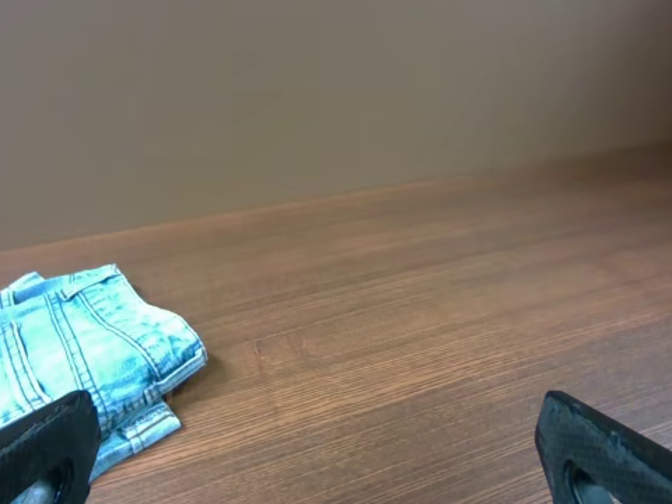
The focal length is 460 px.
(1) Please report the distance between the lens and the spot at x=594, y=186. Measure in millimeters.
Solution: Approximately 677 mm.
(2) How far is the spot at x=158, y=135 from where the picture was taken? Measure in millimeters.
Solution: Somewhere near 538 mm.
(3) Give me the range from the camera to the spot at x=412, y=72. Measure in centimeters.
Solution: Somewhere near 61.8 cm.
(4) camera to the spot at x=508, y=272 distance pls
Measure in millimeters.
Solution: Its depth is about 476 mm.
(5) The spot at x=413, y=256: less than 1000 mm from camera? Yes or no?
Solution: yes
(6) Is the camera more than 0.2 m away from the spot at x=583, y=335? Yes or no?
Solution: yes
